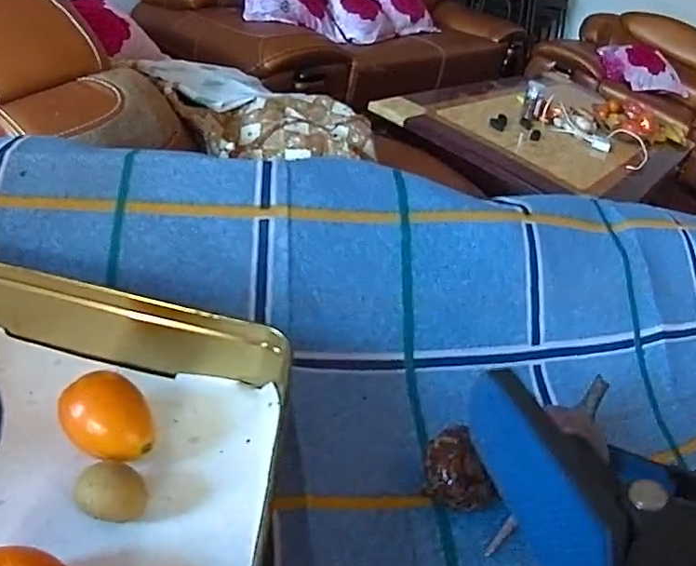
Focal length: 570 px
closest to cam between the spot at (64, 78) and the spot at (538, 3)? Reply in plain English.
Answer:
The spot at (64, 78).
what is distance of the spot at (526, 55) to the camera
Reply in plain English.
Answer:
I'd say 328 cm.
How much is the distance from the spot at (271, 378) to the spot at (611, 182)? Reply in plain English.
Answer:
That's roughly 146 cm.
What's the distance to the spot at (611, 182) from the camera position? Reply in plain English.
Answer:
I'd say 145 cm.
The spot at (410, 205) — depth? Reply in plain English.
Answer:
It's about 32 cm away.
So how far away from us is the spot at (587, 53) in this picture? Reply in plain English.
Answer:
About 299 cm.
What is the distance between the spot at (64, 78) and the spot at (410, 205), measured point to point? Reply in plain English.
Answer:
It's about 90 cm.
